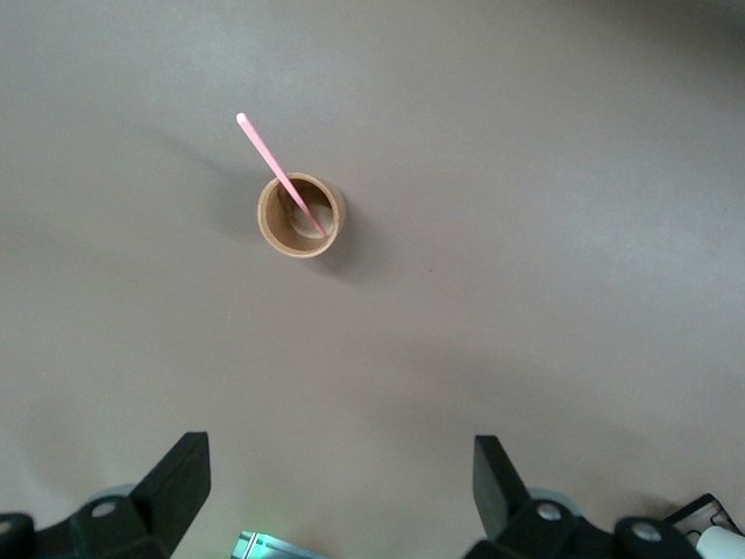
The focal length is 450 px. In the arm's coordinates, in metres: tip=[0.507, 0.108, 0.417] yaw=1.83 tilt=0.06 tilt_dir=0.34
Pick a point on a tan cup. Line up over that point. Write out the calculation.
Tan cup: pixel (283, 224)
Spot straight below the gripper: (362, 271)
Gap right in the image ≈ -0.088 m
Gap up in the image ≈ 0.064 m
Image right, in the arm's axes = (cos(yaw), sin(yaw)) = (cos(1.83), sin(1.83)) = (-0.256, 0.967)
Image up, in the arm's axes = (-sin(yaw), cos(yaw)) = (-0.967, -0.256)
Move = gap right * image right + gap up * image up = -0.088 * (-0.256, 0.967) + 0.064 * (-0.967, -0.256) = (-0.039, -0.101) m
Target = tip + move = (0.507, 0.108) + (-0.039, -0.101) = (0.468, 0.007) m
Distance to move = sqrt((-0.039)^2 + (-0.101)^2) = 0.108 m
Lined up already (within 0.02 m)? 0.108 >= 0.02, so no
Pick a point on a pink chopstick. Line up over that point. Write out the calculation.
Pink chopstick: pixel (241, 119)
Spot straight below the gripper: (362, 271)
Gap right in the image ≈ -0.087 m
Gap up in the image ≈ 0.151 m
Image right, in the arm's axes = (cos(yaw), sin(yaw)) = (cos(1.83), sin(1.83)) = (-0.256, 0.967)
Image up, in the arm's axes = (-sin(yaw), cos(yaw)) = (-0.967, -0.256)
Move = gap right * image right + gap up * image up = -0.087 * (-0.256, 0.967) + 0.151 * (-0.967, -0.256) = (-0.124, -0.123) m
Target = tip + move = (0.507, 0.108) + (-0.124, -0.123) = (0.383, -0.015) m
Distance to move = sqrt((-0.124)^2 + (-0.123)^2) = 0.175 m
Lined up already (within 0.02 m)? 0.175 >= 0.02, so no
